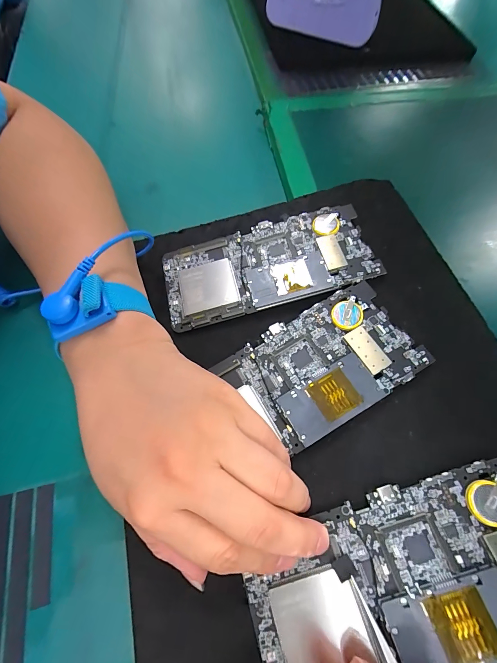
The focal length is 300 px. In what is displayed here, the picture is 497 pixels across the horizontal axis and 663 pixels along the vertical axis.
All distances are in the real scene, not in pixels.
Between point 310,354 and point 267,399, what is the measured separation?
4.0 centimetres

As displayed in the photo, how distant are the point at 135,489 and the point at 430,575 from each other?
0.146m

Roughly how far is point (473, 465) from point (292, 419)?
0.097m

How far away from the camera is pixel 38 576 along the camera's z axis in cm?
17.1

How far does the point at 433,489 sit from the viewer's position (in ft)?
0.524

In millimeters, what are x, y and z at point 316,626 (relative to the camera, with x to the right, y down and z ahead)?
(33, 143, 147)

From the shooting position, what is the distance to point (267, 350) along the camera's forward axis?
202mm

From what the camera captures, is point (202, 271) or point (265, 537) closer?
point (265, 537)

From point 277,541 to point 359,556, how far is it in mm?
58

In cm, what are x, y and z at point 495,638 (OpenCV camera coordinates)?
(10.8, 13.4, 13.2)

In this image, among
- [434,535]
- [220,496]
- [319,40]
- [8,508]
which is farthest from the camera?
[319,40]

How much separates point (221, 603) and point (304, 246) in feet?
0.745

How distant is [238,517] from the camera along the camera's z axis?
0.411 ft

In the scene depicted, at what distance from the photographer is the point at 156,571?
6.40 inches

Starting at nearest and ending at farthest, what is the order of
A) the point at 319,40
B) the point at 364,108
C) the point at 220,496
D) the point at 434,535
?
the point at 220,496 < the point at 434,535 < the point at 364,108 < the point at 319,40

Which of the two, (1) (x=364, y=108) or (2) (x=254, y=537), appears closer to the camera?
(2) (x=254, y=537)

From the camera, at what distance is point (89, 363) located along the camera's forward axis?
158mm

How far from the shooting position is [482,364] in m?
0.183

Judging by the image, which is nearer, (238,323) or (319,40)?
(238,323)

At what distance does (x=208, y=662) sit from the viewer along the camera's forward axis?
0.149m

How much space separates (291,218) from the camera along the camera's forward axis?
243mm

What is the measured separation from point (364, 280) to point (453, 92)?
313 millimetres

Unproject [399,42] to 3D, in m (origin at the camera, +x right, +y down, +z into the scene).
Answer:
(0.181, -0.345, 0.361)
